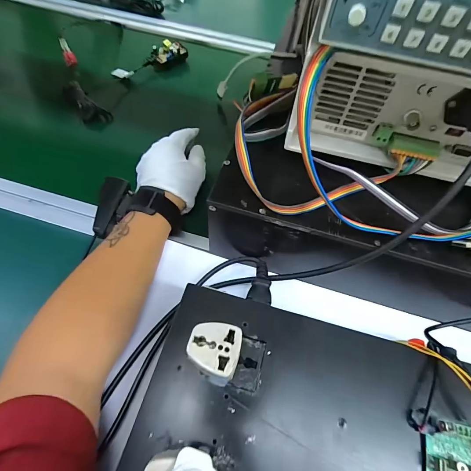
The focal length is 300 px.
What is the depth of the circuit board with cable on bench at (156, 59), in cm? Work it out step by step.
Edge pixels: (114, 77), (184, 46)
Actual span ≈ 13.1 cm
Apparent span = sqrt((184 - 114)^2 + (77 - 46)^2) = 77 px
Depth = focal length * actual span / apparent span = 300 * 13.1 / 77 = 51.0 cm
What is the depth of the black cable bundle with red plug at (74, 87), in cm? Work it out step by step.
Edge pixels: (58, 37), (111, 122)
Actual span ≈ 15.9 cm
Apparent span = sqrt((111 - 58)^2 + (122 - 37)^2) = 100 px
Depth = focal length * actual span / apparent span = 300 * 15.9 / 100 = 47.7 cm
